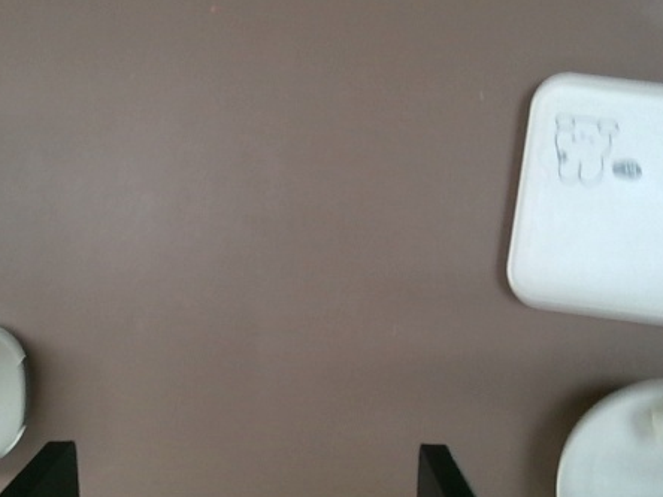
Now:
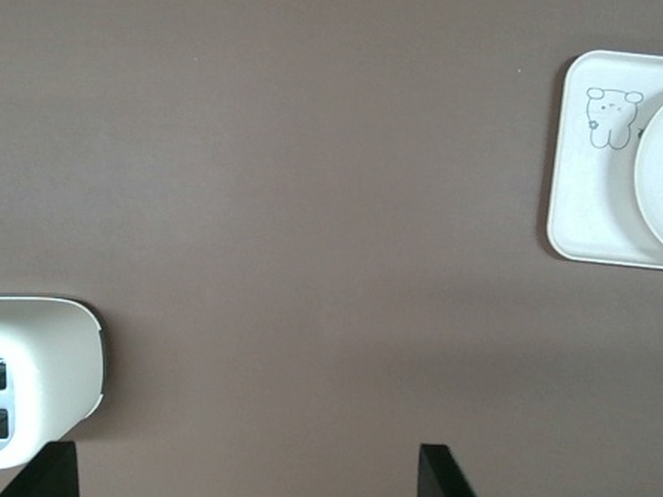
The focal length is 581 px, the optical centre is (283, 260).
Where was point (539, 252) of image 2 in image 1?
[497, 296]
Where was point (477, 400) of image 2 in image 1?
hidden
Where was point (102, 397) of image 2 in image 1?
[22, 432]
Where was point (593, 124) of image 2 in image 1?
[562, 156]
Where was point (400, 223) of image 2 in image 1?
[346, 257]
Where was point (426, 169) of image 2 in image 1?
[375, 200]
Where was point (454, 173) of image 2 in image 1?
[406, 205]
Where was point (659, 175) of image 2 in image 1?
[633, 214]
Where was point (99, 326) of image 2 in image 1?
[22, 355]
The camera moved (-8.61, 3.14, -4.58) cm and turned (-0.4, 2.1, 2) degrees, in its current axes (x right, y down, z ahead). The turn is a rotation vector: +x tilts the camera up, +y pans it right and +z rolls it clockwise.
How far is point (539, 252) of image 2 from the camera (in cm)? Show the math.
In image 1: (497, 296)
Lens distortion: small
With the camera's turn undone = (497, 296) rotated by (0.4, -2.1, -2) degrees = (474, 284)
Disparity in x = 474 − 539 = -65 px
Pixels from centre = 474 − 283 = 191 px
Depth = (focal length × move right − pixels from centre × move ahead) ÷ disparity = (581 × (-8.61) − 191 × (-4.58)) ÷ (-65) = (-5002.41 − (-874.78)) ÷ (-65) = -4127.63 ÷ (-65) = 63.5 cm
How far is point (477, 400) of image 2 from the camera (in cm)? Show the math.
In image 1: hidden, so can't triangulate
Depth by eye ≈ 63.5 cm
